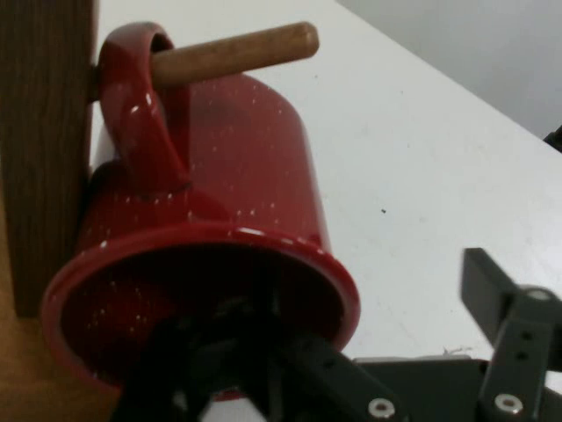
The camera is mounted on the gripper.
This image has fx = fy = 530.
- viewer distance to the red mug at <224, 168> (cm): 16.0
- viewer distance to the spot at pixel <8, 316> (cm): 22.4
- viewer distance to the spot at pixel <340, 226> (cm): 33.8
